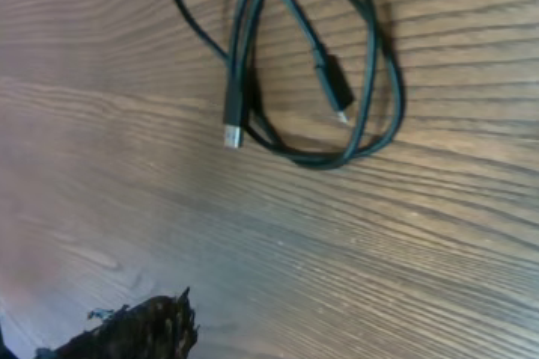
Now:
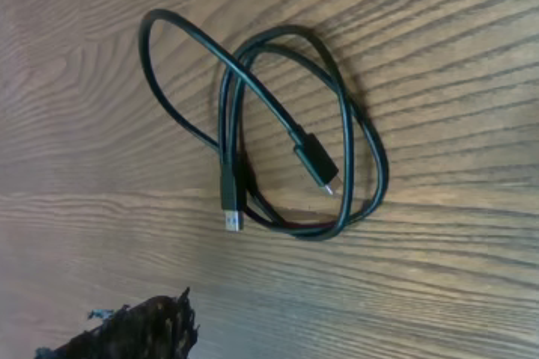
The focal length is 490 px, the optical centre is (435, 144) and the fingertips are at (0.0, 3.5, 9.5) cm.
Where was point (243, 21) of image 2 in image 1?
out of view
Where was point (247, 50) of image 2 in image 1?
out of view
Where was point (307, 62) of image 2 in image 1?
out of view
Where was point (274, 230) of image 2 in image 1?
[274, 153]
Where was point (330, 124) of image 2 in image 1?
[350, 52]
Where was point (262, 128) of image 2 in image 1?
[277, 46]
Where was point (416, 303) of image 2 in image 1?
[409, 248]
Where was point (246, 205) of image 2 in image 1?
[248, 124]
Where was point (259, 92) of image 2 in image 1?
[291, 4]
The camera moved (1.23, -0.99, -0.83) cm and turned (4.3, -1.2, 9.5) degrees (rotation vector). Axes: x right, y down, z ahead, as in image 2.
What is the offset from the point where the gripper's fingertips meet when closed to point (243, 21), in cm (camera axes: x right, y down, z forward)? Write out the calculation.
Same point in image 1: out of view, so can't triangulate
Depth by eye ≈ 27.8 cm
Right of the camera = (x - centre x) * depth / focal length = (243 - 435) * 27.8 / 490 = -10.9 cm
Down from the camera = (y - centre y) * depth / focal length = (21 - 144) * 27.8 / 490 = -7.0 cm
Offset = (right, down, depth) - fingertips = (-10.9, -7.0, 27.8) - (0.0, 3.5, 9.5) = (-10.9, -10.5, 18.3) cm
Is that point where the fingertips would close? no
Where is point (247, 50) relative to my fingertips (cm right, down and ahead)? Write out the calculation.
Same point in image 1: out of view, so can't triangulate
Depth by eye ≈ 27.3 cm
Right of the camera = (x - centre x) * depth / focal length = (247 - 435) * 27.3 / 490 = -10.5 cm
Down from the camera = (y - centre y) * depth / focal length = (50 - 144) * 27.3 / 490 = -5.2 cm
Offset = (right, down, depth) - fingertips = (-10.5, -5.2, 27.3) - (0.0, 3.5, 9.5) = (-10.5, -8.7, 17.8) cm
Is that point where the fingertips would close? no
